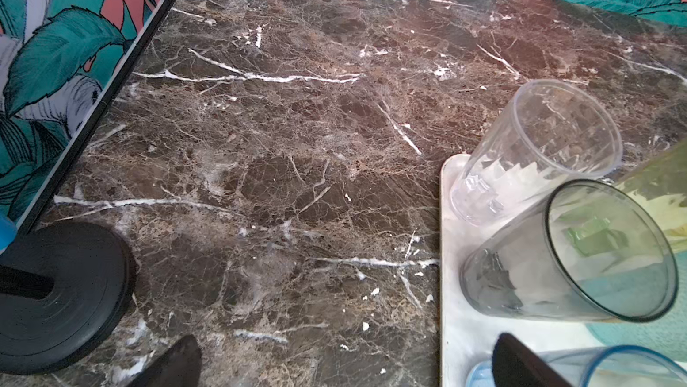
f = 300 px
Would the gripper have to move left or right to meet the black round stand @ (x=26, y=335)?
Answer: left
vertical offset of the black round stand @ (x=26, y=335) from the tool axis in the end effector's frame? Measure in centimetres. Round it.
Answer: down by 12 centimetres
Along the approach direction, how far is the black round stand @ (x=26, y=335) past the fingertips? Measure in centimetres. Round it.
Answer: 9 centimetres
